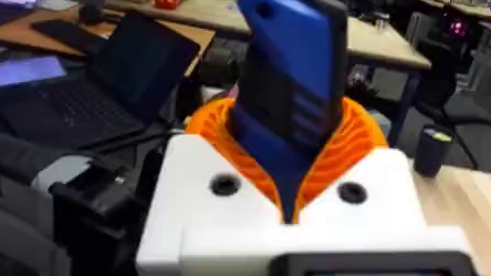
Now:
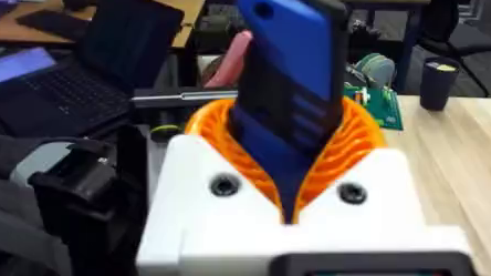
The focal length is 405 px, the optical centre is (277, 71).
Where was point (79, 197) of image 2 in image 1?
[94, 212]
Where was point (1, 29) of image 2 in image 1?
[14, 31]
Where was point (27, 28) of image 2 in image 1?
[39, 34]
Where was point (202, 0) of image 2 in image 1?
[212, 33]
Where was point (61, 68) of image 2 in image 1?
[71, 79]
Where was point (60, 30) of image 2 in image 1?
[72, 41]
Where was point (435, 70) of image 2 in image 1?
[431, 138]
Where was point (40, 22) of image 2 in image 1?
[53, 30]
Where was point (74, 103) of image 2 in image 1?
[79, 116]
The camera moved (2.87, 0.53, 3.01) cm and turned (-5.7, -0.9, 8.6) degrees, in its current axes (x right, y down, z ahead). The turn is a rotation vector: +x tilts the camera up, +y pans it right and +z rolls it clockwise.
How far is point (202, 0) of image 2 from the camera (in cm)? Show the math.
Match in image 1: (212, 33)
Lens distortion: small
Without the rotation = (212, 33) rotated by (5.7, 0.9, -8.6) degrees = (210, 2)
Disparity in x = 210 - 202 = 8 px, too small to triangulate
Depth by eye ≈ 183.6 cm
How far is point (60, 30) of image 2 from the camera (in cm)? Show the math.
Match in image 1: (72, 41)
Lens distortion: small
Without the rotation = (72, 41) rotated by (5.7, 0.9, -8.6) degrees = (73, 31)
Disparity in x = 73 - 60 = 13 px
Pixels from centre = 73 - 277 = -204 px
Depth = (focal length * move right - pixels from centre * move ahead) / disparity = (405 * 2.87 - (-204) * 3.01) / 13 = (1162.35 - (-614.04)) / 13 = 1776.39 / 13 = 136.6 cm
